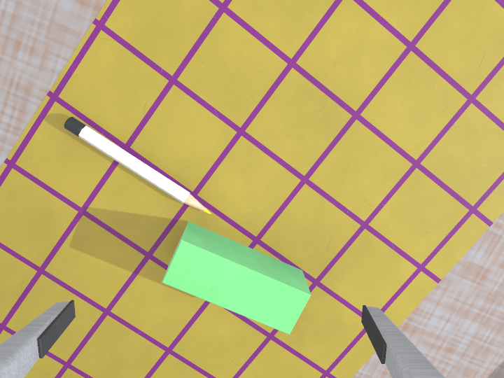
The horizontal and vertical correction to target the pencil is 0.073 m to the left and 0.024 m up.
Before approaching pixel column 110, row 110, the arm must first move 0.089 m to the left and 0.060 m up.
Reaching pixel column 79, row 122 means the fingers travel 0.108 m to the left, 0.052 m up and 0.160 m forward.
The forward offset of the pencil from the gripper's fingertips along the tool axis is 0.158 m.
Checking the block against pixel column 237, row 210, the one nearer my gripper is the block.
The approach depth from the fingertips to pixel column 110, row 110 is about 0.167 m.
